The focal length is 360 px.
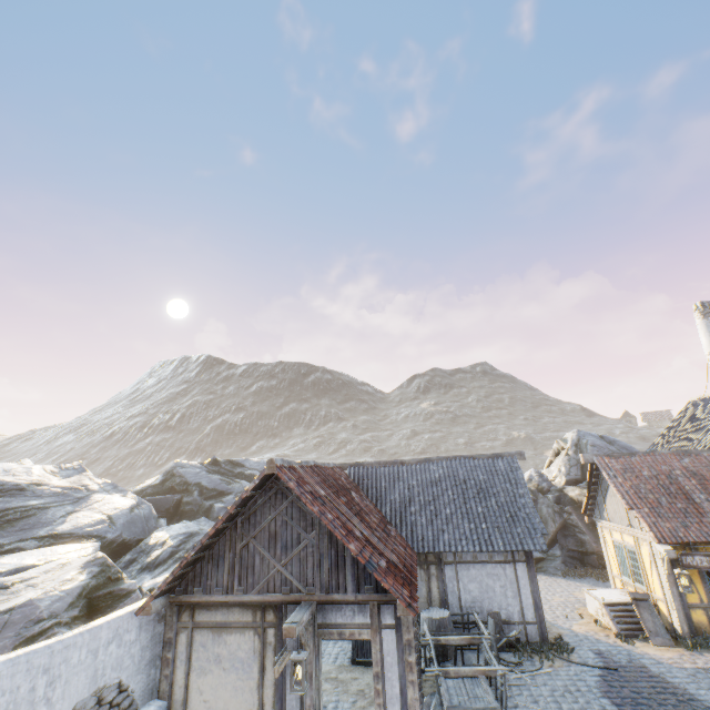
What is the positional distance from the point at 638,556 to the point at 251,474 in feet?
79.2

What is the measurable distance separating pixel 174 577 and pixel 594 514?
56.3 ft

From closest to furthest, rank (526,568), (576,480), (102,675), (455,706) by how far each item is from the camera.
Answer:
(102,675)
(455,706)
(526,568)
(576,480)

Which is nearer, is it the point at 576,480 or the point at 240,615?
the point at 240,615

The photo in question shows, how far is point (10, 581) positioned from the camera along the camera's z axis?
10.6 metres

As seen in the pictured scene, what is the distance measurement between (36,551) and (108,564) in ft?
16.2

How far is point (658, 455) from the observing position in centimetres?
1449

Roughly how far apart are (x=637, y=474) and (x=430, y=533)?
8.72 m

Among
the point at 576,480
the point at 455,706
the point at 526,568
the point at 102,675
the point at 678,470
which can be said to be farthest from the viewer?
the point at 576,480

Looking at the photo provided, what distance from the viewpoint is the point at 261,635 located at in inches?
319

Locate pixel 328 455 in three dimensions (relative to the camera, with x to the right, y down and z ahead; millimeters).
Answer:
(-5503, 21193, 74938)

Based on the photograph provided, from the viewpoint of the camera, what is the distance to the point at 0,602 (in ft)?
31.9

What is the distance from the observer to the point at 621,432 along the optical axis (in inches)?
3108

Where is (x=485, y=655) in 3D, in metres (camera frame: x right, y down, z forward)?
(3.58, 8.25, 9.76)

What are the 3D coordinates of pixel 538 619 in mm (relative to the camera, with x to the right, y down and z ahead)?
(6037, 8699, 11672)

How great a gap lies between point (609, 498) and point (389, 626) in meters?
12.0

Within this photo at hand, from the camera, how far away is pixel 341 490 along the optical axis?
11172 millimetres

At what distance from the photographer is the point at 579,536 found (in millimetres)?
19469

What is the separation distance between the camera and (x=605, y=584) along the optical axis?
16875 millimetres

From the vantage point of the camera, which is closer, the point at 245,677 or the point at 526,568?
the point at 245,677

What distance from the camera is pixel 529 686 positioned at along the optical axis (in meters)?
9.49

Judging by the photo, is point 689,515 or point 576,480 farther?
point 576,480

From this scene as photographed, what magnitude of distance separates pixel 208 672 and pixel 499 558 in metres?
9.44
